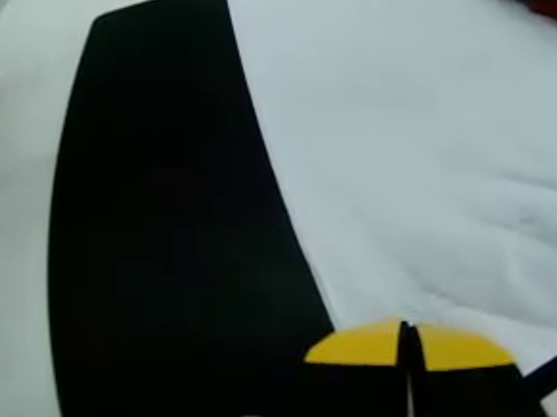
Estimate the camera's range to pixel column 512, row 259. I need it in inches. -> 5.0 inches
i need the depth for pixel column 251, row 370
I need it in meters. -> 0.125 meters
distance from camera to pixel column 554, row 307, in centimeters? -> 11.5 centimeters
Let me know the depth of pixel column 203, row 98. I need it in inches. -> 7.9 inches
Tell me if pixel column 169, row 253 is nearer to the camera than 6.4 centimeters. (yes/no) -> No
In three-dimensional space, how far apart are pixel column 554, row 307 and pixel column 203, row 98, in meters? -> 0.183 meters
